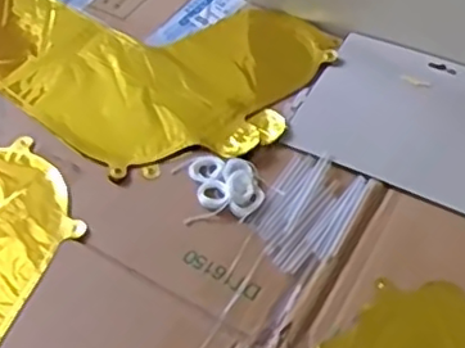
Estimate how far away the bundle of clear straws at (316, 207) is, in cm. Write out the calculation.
Opposite edges: (331, 162), (270, 259)
True size ≈ 9.1 cm
Size in pixels = √((331 − 270)² + (259 − 162)²) = 115 px
Focal length ≈ 750 px
Distance from the camera = focal length × true size / size in pixels = 750 × 9.1 / 115 = 59.3 cm
